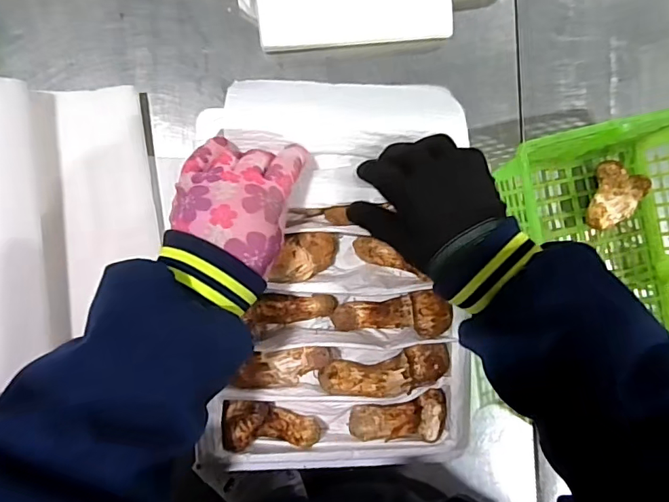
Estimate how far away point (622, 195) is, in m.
0.536
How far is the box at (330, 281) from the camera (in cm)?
41.8
